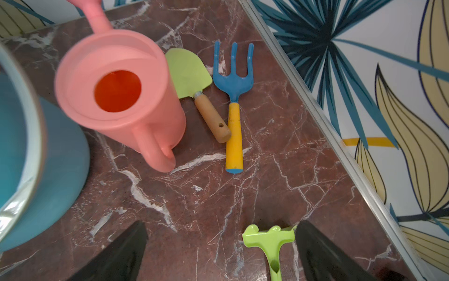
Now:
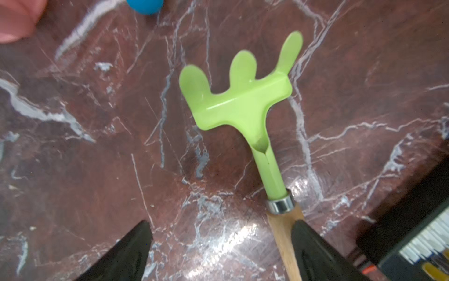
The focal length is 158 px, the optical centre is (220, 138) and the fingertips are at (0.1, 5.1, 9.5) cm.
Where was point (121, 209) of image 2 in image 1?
out of view
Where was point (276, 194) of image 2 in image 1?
out of view
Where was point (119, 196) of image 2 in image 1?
[180, 275]
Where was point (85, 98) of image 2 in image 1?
[179, 202]
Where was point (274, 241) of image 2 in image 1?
out of view
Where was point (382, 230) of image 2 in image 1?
out of view
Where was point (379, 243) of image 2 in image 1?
out of view
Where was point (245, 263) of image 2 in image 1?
out of view
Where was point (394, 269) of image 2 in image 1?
out of view
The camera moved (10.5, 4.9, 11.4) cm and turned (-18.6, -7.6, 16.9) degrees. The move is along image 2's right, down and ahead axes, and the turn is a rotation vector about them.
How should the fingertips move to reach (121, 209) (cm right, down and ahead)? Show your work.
In image 1: out of view, so can't triangulate
Depth ≈ 13.5 cm
Right of the camera ≈ -8.5 cm
Down from the camera ≈ 5.7 cm
Offset = (right, down, depth) − fingertips = (-8.5, 5.7, 13.5) − (0.1, 5.1, 9.5) = (-8.6, 0.6, 4.0) cm
Is that point where the fingertips would close? no
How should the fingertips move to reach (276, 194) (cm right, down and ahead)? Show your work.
In image 1: out of view, so can't triangulate
Depth ≈ 10.4 cm
Right of the camera ≈ 3.7 cm
Down from the camera ≈ 3.4 cm
Offset = (right, down, depth) − fingertips = (3.7, 3.4, 10.4) − (0.1, 5.1, 9.5) = (3.6, -1.7, 0.9) cm
Is that point where the fingertips would close? no
